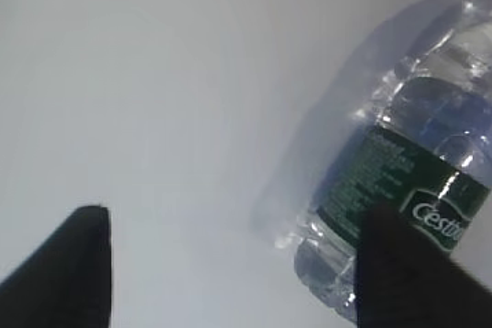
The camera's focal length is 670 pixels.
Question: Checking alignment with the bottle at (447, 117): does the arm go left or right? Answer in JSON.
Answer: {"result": "right"}

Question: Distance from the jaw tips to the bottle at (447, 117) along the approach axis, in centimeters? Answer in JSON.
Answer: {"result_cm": 16.9}

